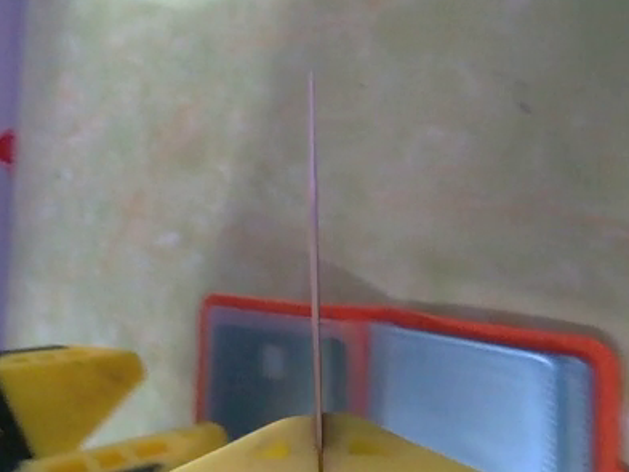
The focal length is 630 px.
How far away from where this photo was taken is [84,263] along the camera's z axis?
41.3cm

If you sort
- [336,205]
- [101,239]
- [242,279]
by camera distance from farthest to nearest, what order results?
[101,239] > [242,279] > [336,205]

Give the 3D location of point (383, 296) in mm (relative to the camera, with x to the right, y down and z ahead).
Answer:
(23, 20, 206)

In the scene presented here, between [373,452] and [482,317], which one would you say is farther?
[482,317]

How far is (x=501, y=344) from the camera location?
6.69 inches

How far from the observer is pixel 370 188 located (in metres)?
0.211

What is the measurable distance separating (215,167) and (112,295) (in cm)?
13.5

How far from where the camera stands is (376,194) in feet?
0.687

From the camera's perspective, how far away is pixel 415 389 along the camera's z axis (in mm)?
189

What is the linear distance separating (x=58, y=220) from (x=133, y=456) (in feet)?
1.032

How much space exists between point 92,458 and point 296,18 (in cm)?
17.2

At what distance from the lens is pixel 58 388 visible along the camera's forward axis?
0.271 metres

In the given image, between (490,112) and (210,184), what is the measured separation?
0.152 m

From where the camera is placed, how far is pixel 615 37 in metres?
0.149

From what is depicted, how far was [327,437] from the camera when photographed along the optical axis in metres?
0.084

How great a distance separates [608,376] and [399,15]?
4.95 inches

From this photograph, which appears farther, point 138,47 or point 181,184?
point 138,47

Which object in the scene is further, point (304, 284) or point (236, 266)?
point (236, 266)

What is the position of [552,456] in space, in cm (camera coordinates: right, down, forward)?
(5.9, 5.5, 15.7)

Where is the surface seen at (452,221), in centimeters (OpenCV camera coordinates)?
(4.1, -0.4, 18.6)

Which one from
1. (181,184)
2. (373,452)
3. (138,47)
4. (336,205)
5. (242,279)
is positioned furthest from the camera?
(138,47)

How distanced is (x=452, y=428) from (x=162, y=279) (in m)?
0.192

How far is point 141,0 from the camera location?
0.353m
